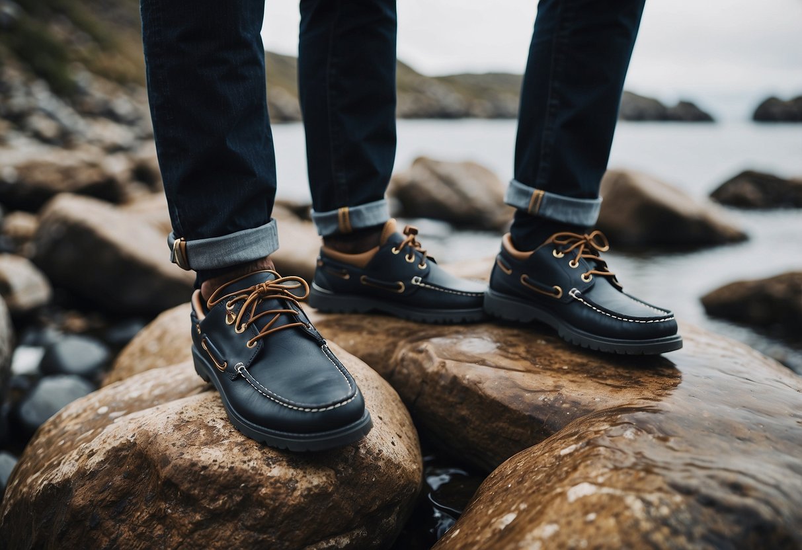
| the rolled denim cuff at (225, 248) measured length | 12.4 cm. |
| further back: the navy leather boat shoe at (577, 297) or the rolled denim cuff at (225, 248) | The navy leather boat shoe. |
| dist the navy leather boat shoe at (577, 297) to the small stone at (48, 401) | 95.0 cm. |
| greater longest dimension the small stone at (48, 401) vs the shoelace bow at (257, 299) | The small stone. |
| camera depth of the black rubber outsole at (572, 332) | 95.5 cm. |
